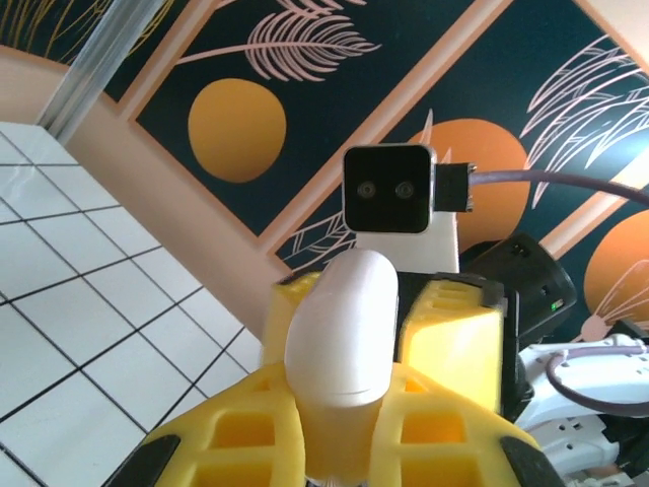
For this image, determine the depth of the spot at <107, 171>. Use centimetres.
Approximately 74.7 cm.

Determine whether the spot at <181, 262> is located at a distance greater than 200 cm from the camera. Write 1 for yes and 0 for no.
0

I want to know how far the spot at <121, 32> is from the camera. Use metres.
It's about 0.674 m away.

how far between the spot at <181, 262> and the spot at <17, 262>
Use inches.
Looks like 12.5 in.

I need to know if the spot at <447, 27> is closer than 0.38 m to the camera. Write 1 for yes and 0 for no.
0

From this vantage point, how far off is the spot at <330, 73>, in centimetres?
Roughly 66.2 cm.

